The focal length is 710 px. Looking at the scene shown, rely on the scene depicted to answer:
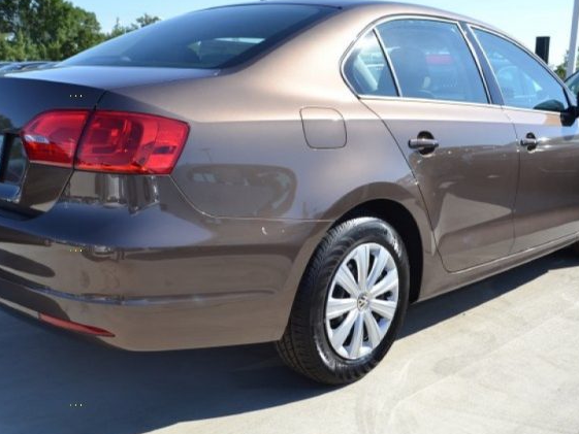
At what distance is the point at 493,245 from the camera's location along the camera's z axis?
12.4 feet

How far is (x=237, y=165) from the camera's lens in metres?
2.50

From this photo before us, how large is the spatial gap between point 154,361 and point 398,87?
1.70 m

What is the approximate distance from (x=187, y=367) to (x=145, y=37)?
158 cm

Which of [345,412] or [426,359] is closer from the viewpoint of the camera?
[345,412]

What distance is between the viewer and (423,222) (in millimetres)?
3236

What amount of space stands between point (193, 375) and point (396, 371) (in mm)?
922

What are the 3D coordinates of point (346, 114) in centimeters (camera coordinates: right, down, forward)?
(23, -41, 287)

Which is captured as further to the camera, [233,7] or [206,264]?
[233,7]

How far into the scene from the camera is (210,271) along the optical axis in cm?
246

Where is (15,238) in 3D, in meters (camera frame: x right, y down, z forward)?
(-0.95, 0.08, 2.46)

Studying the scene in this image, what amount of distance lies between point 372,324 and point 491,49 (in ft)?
6.01

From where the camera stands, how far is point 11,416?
2.73m

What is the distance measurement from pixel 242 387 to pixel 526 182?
78.1 inches

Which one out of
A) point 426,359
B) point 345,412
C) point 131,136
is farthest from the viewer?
point 426,359

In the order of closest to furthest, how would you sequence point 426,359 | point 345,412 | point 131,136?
point 131,136
point 345,412
point 426,359

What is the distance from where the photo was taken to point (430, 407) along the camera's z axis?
2930 mm

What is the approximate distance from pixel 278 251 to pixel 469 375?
121cm

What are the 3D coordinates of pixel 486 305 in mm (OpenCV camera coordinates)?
(1152, 518, 4182)

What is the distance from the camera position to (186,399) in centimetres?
295

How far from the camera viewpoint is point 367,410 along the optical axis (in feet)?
9.50

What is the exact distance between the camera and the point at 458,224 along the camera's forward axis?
3.46 m

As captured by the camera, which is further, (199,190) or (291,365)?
(291,365)
